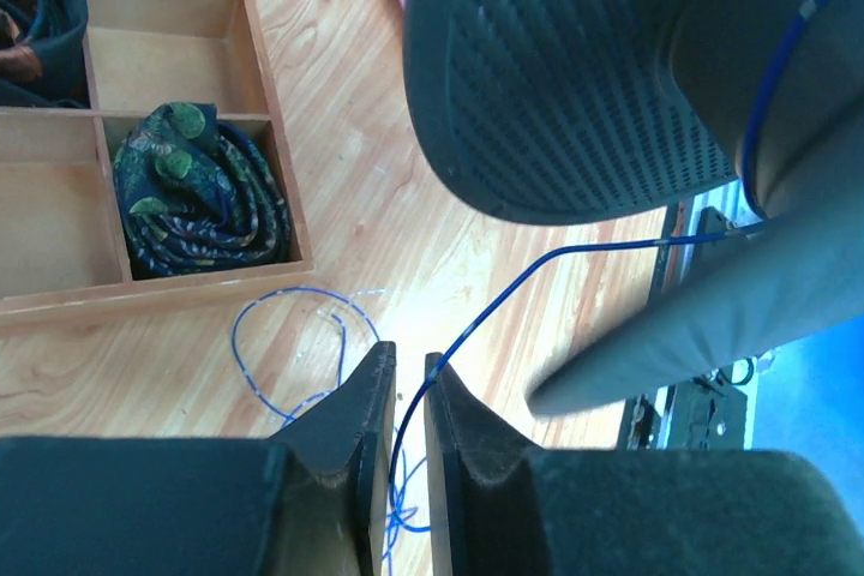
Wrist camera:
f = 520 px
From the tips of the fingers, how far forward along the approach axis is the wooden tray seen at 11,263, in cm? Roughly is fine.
8
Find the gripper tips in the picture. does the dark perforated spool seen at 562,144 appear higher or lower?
Higher
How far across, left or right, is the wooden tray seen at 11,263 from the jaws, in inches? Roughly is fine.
left: 8
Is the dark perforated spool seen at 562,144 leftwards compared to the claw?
No
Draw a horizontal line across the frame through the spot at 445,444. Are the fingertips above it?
Yes
